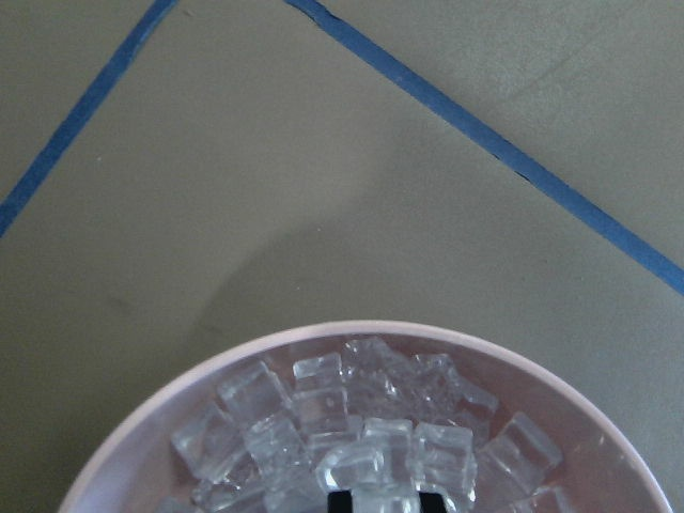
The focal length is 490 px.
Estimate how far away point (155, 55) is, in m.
0.243
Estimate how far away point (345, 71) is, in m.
0.244
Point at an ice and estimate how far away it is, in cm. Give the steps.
Position in the image: (210, 446)
Opposite edges: (189, 420), (232, 469)
Size in the image = sqrt((232 - 189)^2 + (469 - 420)^2) = 65 px
Physical size: about 2.6 cm
Depth = focal length * physical size / size in the image = 490 * 2.6 / 65 = 19.6 cm
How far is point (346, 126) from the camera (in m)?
0.244
